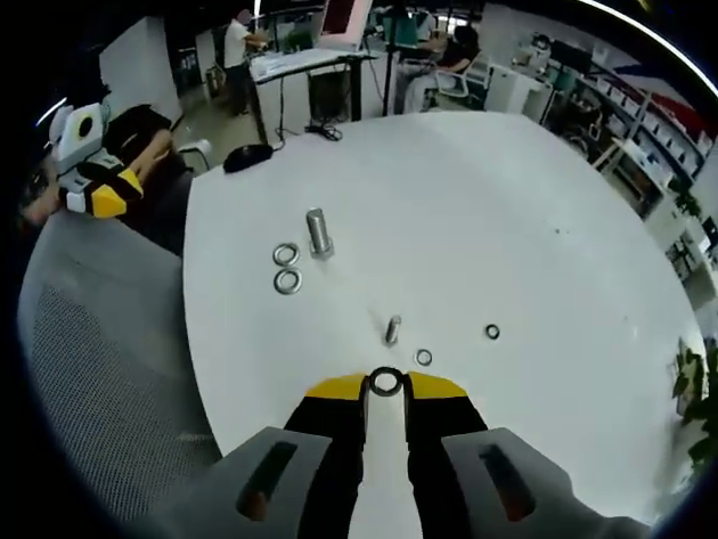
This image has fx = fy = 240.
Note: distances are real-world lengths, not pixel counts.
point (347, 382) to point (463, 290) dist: 22.1 cm
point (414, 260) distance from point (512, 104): 356.3 cm
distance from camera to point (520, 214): 34.4 cm
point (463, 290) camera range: 27.4 cm
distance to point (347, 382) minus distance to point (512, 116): -54.7 cm
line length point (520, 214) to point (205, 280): 51.0 cm
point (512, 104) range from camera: 221.3 cm
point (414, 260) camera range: 29.8 cm
